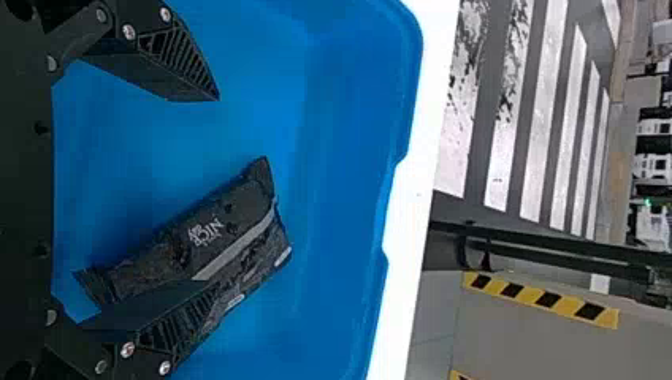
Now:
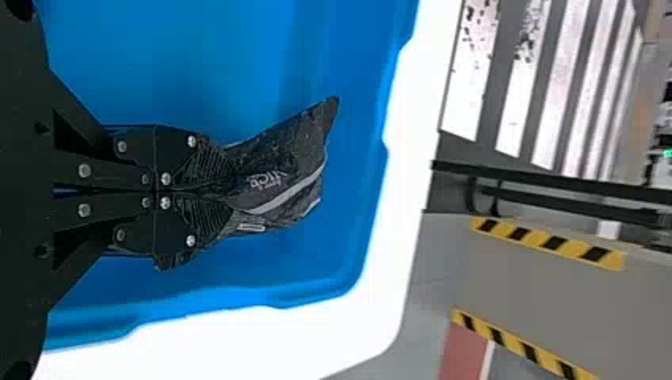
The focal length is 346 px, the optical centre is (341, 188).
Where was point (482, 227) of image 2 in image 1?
[475, 283]
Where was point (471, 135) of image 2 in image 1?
[459, 192]
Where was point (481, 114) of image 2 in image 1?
[467, 172]
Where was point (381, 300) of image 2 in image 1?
out of view
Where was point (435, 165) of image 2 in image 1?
[429, 227]
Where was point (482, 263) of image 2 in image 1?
[478, 321]
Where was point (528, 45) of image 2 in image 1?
[507, 107]
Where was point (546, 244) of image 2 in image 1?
[539, 301]
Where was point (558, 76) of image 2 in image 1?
[537, 135]
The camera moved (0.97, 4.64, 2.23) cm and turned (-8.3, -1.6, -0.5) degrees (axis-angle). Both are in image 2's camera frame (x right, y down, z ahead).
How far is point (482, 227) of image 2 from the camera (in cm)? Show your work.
Match in image 1: (475, 283)
Lens distortion: small
Corrected for the turn = (475, 283) rotated by (8.3, 1.6, 0.5) degrees = (482, 233)
Parallax in y = 233 - 227 = 6 px, too small to triangulate
Estimated depth ≈ 220.8 cm
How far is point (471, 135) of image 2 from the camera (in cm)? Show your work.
Match in image 1: (459, 192)
Lens distortion: small
Corrected for the turn = (459, 192) rotated by (8.3, 1.6, 0.5) degrees = (471, 142)
Parallax in y = 142 - 135 = 7 px, too small to triangulate
Estimated depth ≈ 206.4 cm
